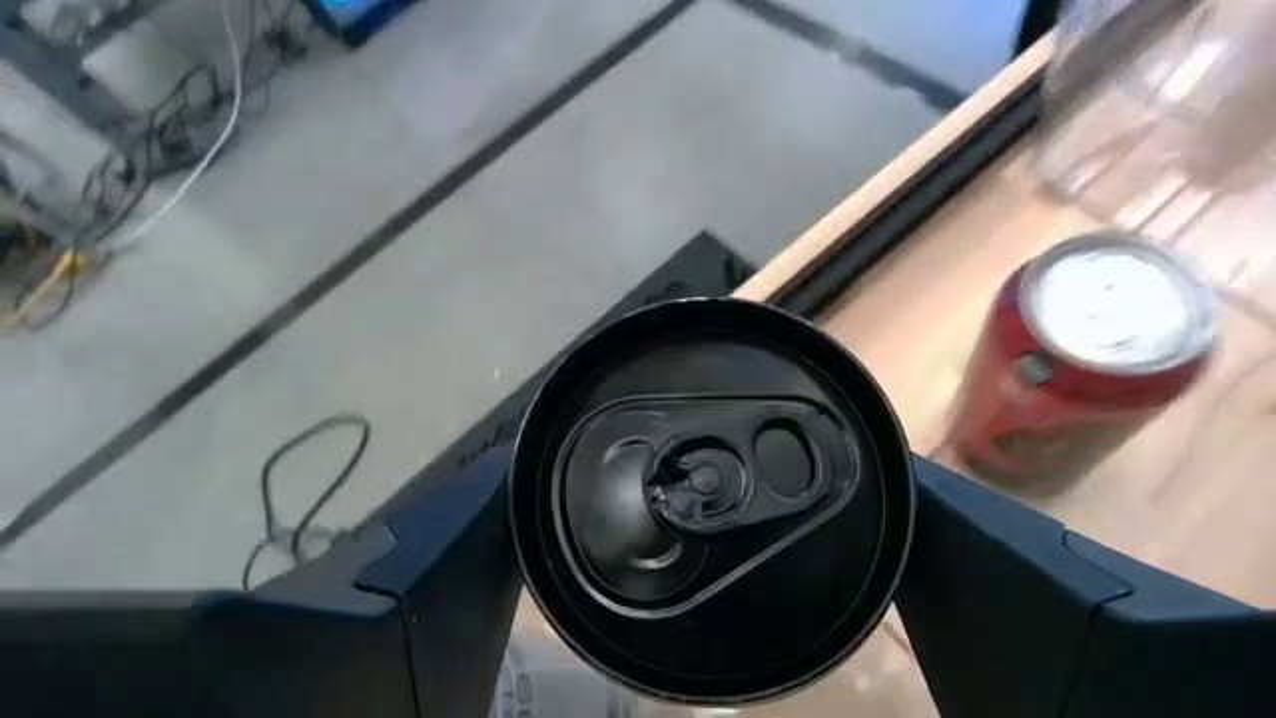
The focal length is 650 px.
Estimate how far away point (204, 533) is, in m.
1.414
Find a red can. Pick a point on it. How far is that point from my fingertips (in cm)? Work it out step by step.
Where the fingertips would meet: pixel (704, 478), depth ≈ 11.0 cm
Red can: pixel (1097, 346), depth ≈ 20.4 cm
Ahead = object depth - fingertip depth = 20.4 - 11.0 = 9.4 cm
Right of the fingertips ≈ 13.4 cm
Down from the fingertips ≈ -2.5 cm
Total distance = √(ahead² + right² + down²) = √(9.4² + 13.4² + (-2.5)²) = 16.6 cm
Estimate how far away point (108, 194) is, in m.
2.087
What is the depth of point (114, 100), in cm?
227.2
